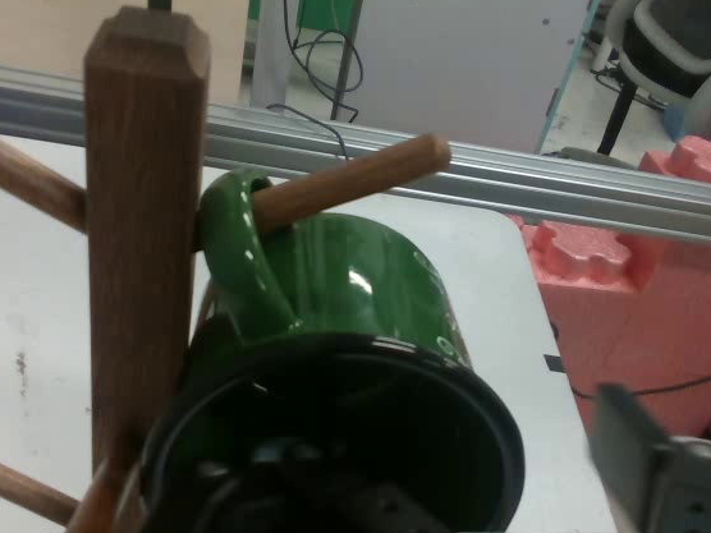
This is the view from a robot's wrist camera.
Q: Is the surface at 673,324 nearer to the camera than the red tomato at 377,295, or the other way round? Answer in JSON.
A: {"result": null}
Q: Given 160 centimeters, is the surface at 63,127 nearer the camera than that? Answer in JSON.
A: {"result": true}
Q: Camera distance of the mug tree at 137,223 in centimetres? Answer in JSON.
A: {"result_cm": 16.8}
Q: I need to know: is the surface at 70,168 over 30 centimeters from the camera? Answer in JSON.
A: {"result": true}
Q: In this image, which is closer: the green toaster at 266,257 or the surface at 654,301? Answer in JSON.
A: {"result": null}
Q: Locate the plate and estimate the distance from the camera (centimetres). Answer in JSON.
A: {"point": null, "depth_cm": null}
